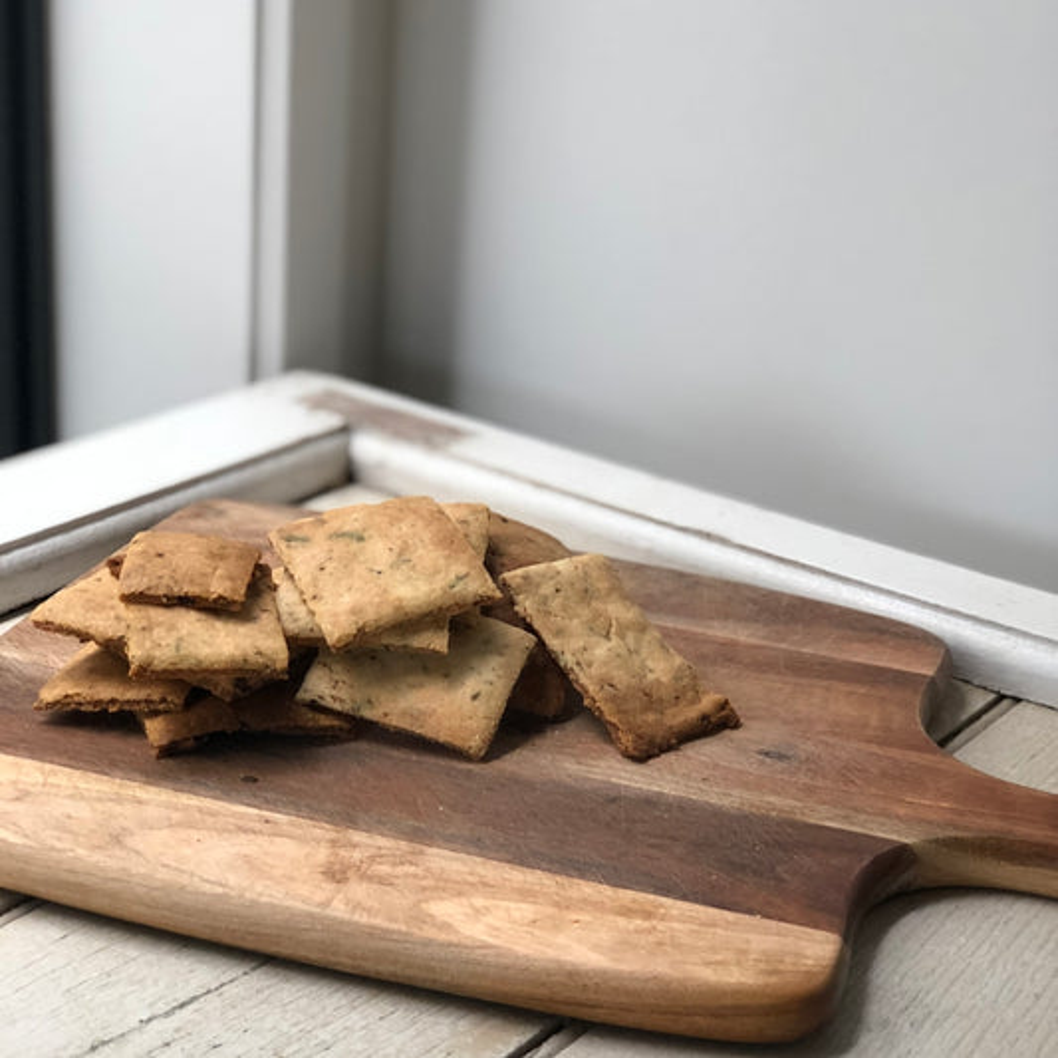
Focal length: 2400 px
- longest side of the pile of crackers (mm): 193
